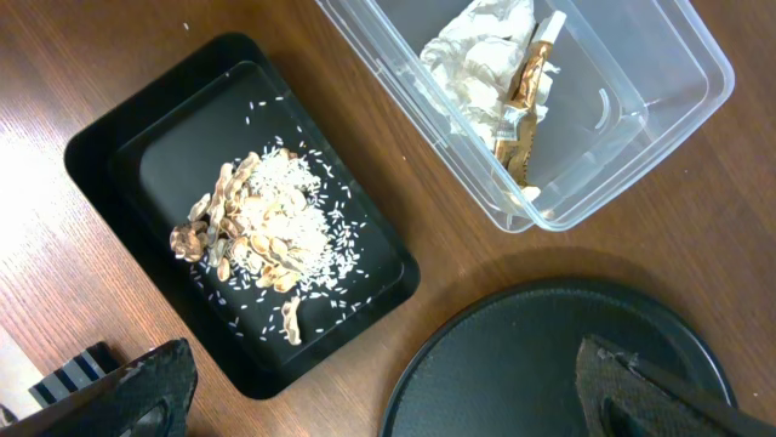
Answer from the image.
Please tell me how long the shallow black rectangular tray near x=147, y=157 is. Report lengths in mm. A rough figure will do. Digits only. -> 280
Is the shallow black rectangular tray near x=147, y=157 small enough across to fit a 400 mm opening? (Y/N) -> Y
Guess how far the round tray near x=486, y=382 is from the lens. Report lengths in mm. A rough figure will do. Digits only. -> 386
